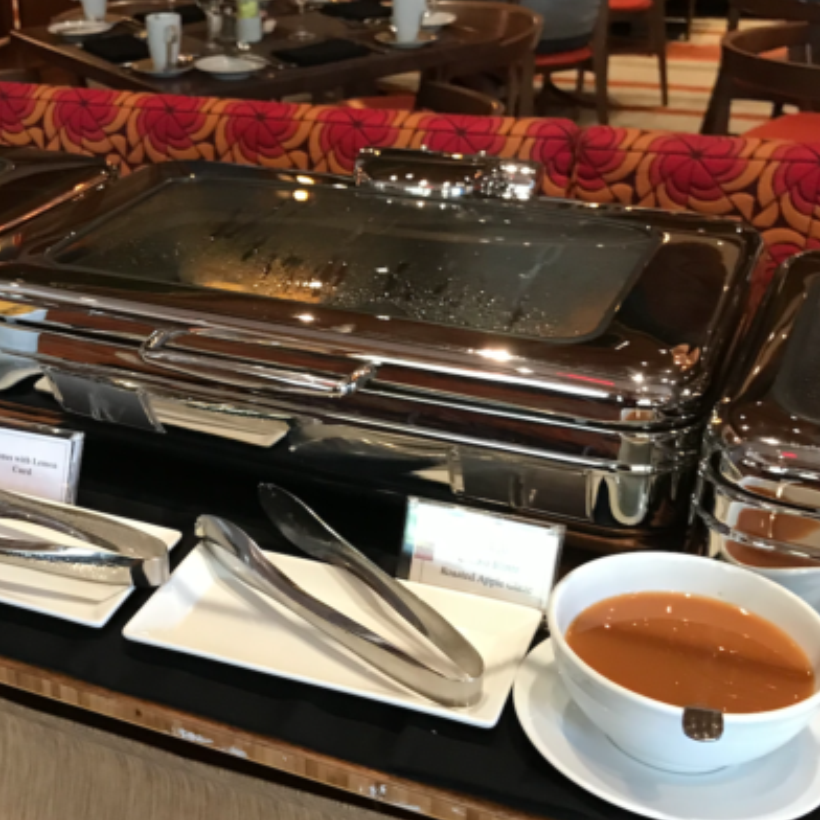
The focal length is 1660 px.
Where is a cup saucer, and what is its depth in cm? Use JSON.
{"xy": [676, 791], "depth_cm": 88.8}
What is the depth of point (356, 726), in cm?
95.6
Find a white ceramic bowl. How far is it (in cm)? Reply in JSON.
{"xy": [666, 720], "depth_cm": 85.6}
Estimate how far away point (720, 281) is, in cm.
110.7
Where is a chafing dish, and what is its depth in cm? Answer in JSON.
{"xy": [377, 327], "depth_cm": 106.4}
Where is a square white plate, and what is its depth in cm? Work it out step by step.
Pixel: (314, 655)
Edges: (143, 609), (519, 659)
Size in the image = √((519 - 143)² + (659 - 609)²) = 379 px
Real size ≈ 23.3 cm
Distance = focal length × real size / size in the image = 1660 × 23.3 / 379 = 102.1 cm
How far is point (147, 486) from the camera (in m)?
1.203
